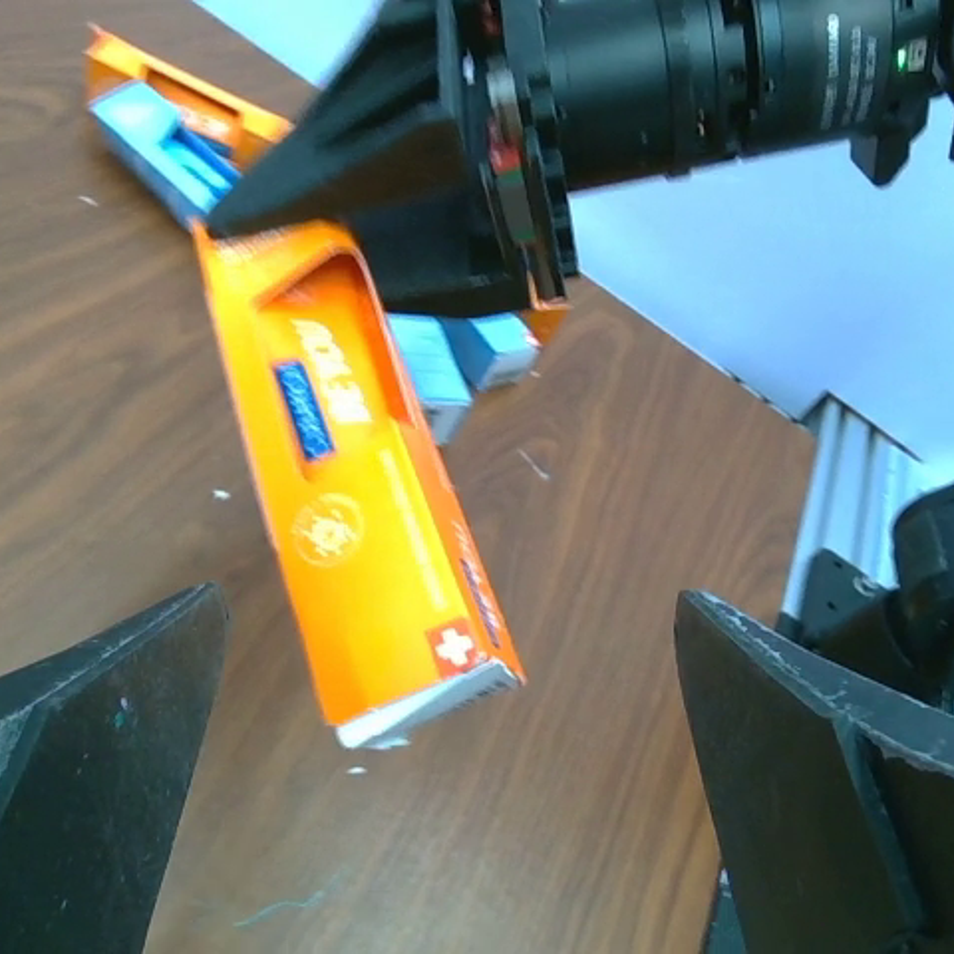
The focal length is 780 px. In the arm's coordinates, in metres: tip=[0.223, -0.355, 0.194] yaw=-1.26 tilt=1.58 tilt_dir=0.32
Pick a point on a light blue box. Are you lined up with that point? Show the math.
Light blue box: at (493, 348)
Where the gripper would land, going straight down: (428, 641)
Offset right in the image ≈ 0.068 m
Offset up in the image ≈ 0.285 m
Image right, in the arm's axes = (cos(yaw), sin(yaw)) = (cos(-1.26), sin(-1.26)) = (0.306, -0.952)
Image up, in the arm's axes = (-sin(yaw), cos(yaw)) = (0.952, 0.306)
Move = offset right * image right + offset up * image up = 0.068 * (0.306, -0.952) + 0.285 * (0.952, 0.306) = (0.292, 0.022) m
New position = tip + move = (0.223, -0.355) + (0.292, 0.022) = (0.515, -0.333) m
Distance to move = sqrt(0.292^2 + 0.022^2) = 0.293 m
Lined up (within 0.02 m)? 0.293 >= 0.02, so no
